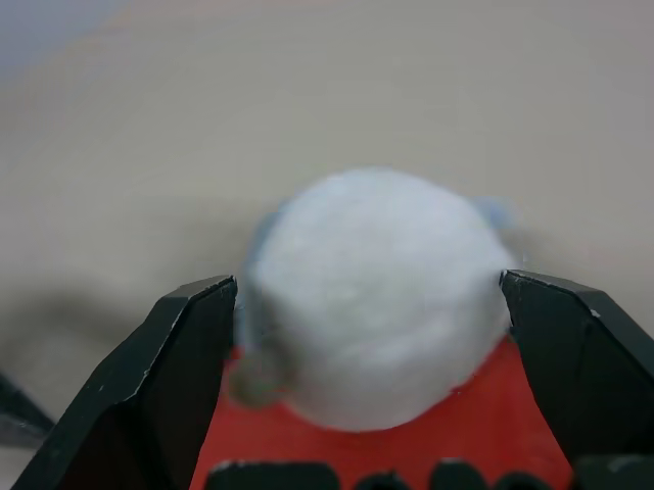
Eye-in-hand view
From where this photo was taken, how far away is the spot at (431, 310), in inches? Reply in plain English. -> Depth: 3.8 inches.
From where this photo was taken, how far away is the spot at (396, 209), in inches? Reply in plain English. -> Depth: 3.9 inches.
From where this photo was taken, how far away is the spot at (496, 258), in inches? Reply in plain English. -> Depth: 4.0 inches.
